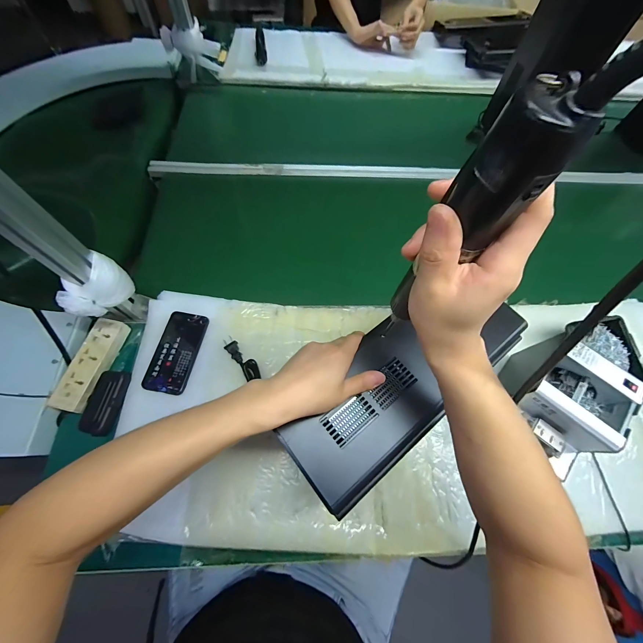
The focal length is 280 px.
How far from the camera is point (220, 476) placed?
47.4 cm

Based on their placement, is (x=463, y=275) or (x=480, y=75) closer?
(x=463, y=275)

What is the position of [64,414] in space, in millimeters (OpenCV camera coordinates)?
(-461, 166, 507)

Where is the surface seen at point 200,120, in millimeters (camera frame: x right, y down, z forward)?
(-393, -650, 914)

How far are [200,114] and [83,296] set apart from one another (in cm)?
78.5

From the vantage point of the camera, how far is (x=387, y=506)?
465 mm

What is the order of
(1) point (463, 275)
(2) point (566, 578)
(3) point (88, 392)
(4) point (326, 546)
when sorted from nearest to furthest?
(1) point (463, 275)
(2) point (566, 578)
(4) point (326, 546)
(3) point (88, 392)

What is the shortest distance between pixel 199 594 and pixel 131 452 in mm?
424

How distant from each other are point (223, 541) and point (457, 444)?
1.282ft

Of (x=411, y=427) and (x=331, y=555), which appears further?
(x=331, y=555)

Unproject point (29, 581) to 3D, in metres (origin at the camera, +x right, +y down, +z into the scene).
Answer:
(-0.223, 0.198, 0.215)

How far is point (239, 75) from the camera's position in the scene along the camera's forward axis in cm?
97.3

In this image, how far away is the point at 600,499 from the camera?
0.480 meters

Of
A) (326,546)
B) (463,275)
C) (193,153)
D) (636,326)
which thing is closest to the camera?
(463,275)

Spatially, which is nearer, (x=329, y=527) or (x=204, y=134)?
(x=329, y=527)

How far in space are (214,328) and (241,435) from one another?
0.332 metres

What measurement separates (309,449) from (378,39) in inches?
56.42

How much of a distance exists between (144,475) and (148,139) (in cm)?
94.7

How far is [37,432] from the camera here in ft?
1.546

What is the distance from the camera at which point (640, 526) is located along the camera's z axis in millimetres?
468

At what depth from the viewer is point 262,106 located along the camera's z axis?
94.2cm

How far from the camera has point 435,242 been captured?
0.175 meters

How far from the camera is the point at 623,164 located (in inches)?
41.67
